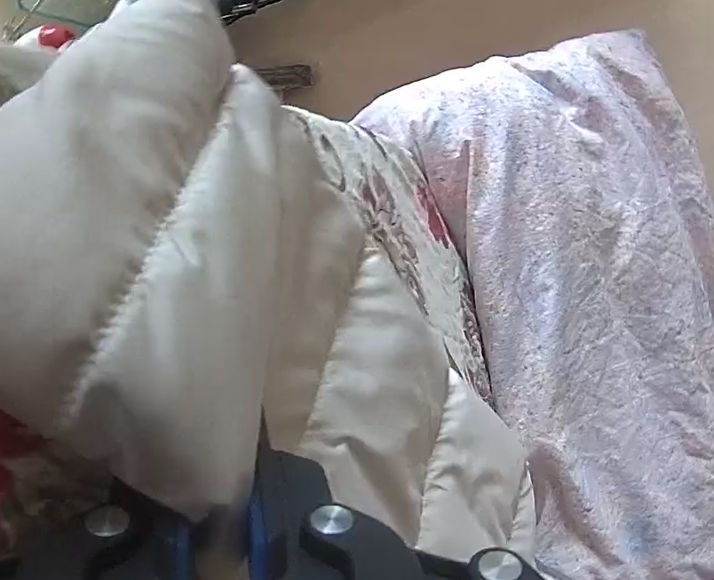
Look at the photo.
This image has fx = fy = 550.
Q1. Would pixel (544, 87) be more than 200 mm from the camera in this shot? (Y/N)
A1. Y.

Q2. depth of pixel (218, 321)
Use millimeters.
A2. 95 mm.

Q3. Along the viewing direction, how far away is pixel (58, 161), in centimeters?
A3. 8.2 cm.

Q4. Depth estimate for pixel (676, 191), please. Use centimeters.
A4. 52.0 cm.

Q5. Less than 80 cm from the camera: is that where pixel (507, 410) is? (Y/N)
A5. Y.

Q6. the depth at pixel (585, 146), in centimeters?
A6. 50.7 cm.

